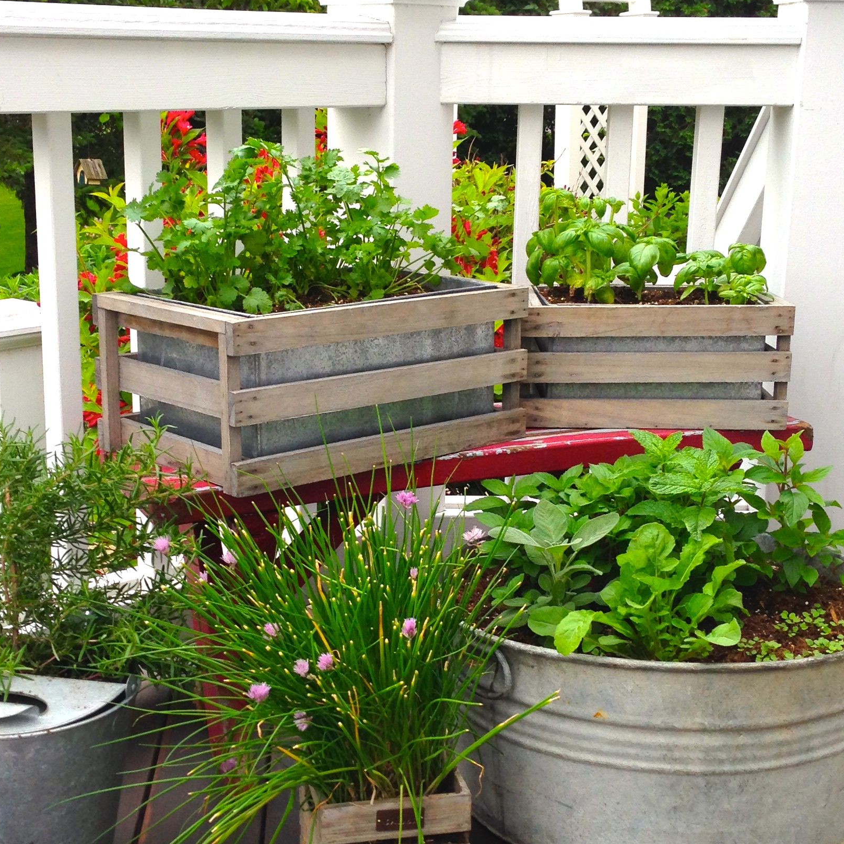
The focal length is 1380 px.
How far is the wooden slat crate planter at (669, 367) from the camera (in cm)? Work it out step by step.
Opposite edges: (527, 365), (791, 365)
Real span ≈ 38.7 cm
Span in pixels = 791 - 527 = 264 px
Distance = focal length * real span / span in pixels = 1380 * 38.7 / 264 = 202.3 cm
